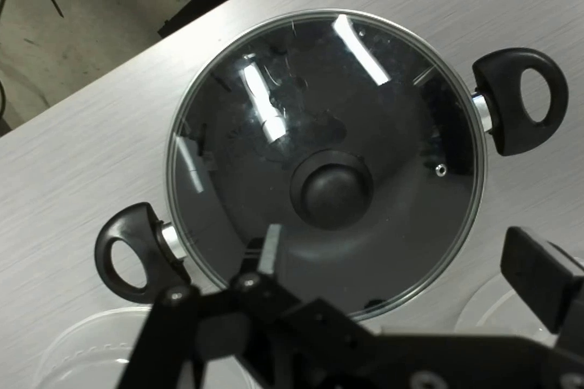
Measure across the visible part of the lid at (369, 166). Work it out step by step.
Actual size: about 24.7 cm
Opposite edges: (174, 121), (480, 193)
Size in the image = sqrt((480 - 174)^2 + (193 - 121)^2) = 314 px
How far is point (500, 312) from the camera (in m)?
0.47
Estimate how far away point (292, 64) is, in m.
0.29
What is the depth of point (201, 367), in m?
0.11
